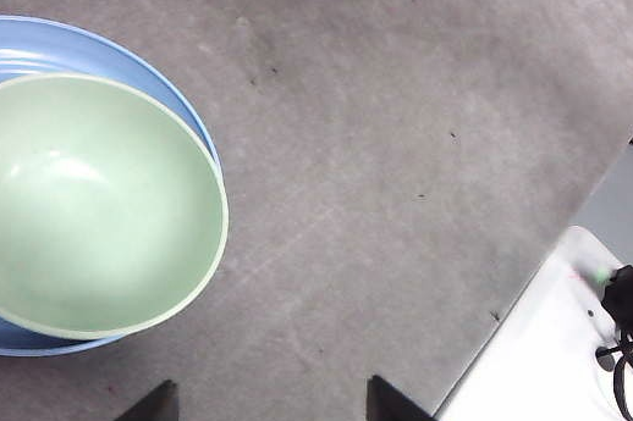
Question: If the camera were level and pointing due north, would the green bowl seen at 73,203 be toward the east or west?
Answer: west

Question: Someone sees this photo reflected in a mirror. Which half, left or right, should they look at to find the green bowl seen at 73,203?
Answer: right

